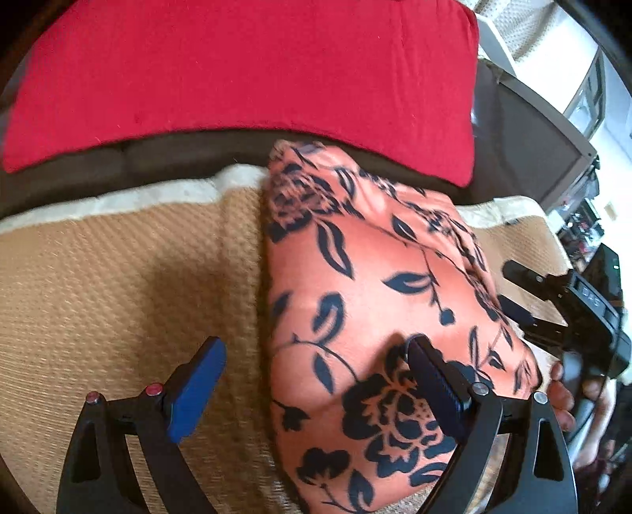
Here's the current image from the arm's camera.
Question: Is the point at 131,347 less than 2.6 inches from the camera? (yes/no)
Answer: No.

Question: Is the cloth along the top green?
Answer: No, the cloth along the top is red.

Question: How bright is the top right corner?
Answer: Very bright, partly washed out

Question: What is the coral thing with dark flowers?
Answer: A pillow

